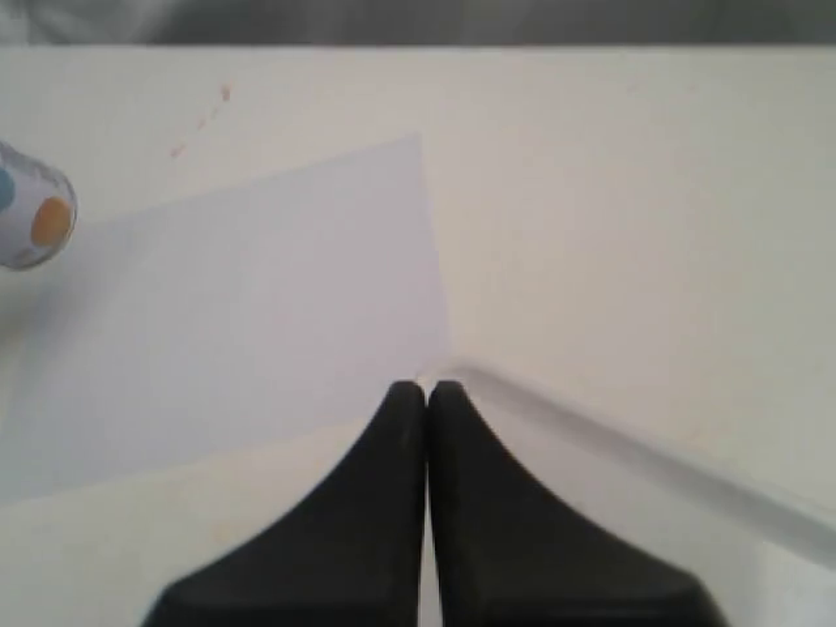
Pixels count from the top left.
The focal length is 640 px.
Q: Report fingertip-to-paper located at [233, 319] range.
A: 31.4 centimetres
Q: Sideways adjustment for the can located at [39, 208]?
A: left: 19.8 centimetres
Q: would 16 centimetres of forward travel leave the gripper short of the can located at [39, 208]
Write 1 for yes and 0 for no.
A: 1
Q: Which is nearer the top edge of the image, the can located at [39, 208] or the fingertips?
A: the can located at [39, 208]
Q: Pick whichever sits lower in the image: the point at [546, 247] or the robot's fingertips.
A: the robot's fingertips
